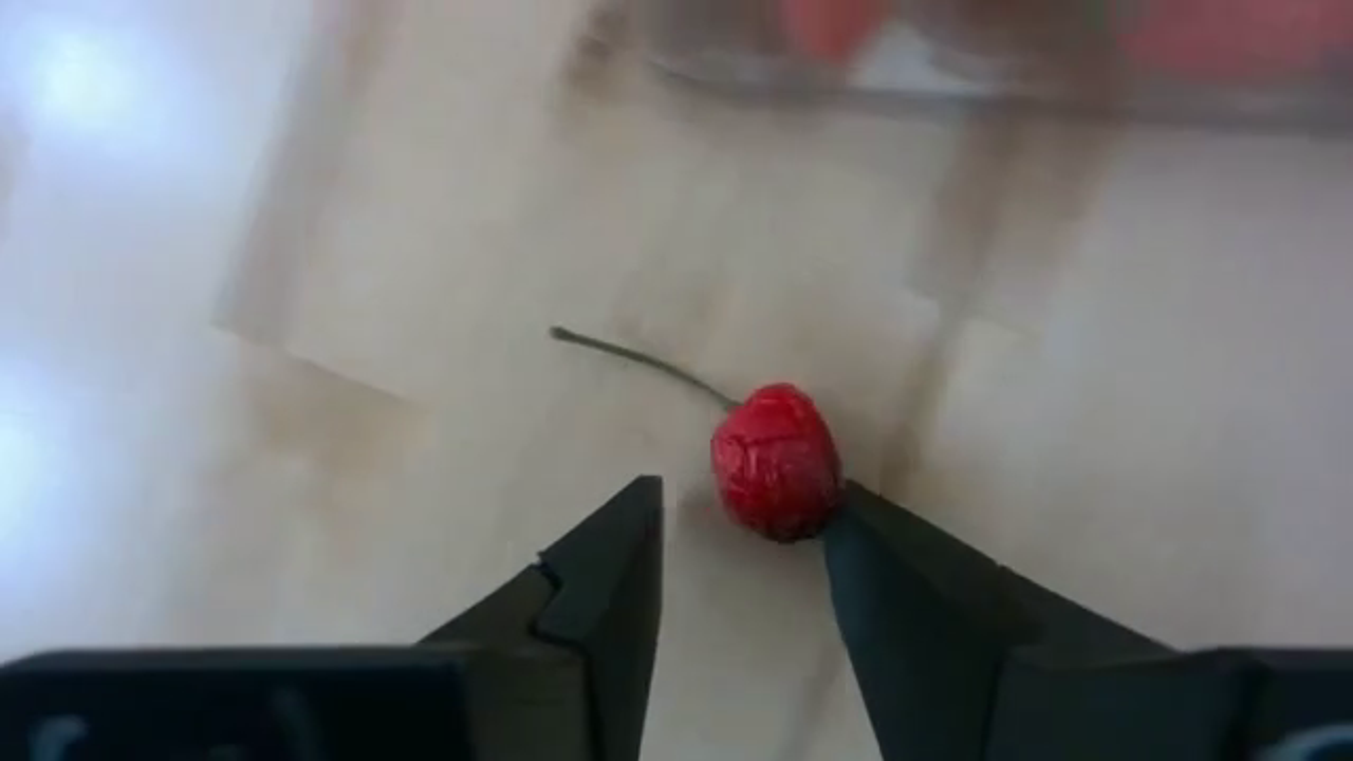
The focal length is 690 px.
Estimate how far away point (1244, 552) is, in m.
0.11
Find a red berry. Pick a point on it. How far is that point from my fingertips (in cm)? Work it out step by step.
Where the fingertips would meet: at (745, 506), depth: about 11.0 cm
Red berry: at (772, 459), depth: about 9.3 cm
Ahead = object depth - fingertip depth = 9.3 - 11.0 = -1.7 cm
Right of the fingertips: about 0.2 cm
Down from the fingertips: about -0.9 cm
Straight-line distance = sqrt(ahead^2 + right^2 + down^2) = sqrt((-1.7)^2 + 0.2^2 + (-0.9)^2) = 1.9 cm
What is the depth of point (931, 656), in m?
0.07
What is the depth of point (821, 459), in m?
0.10
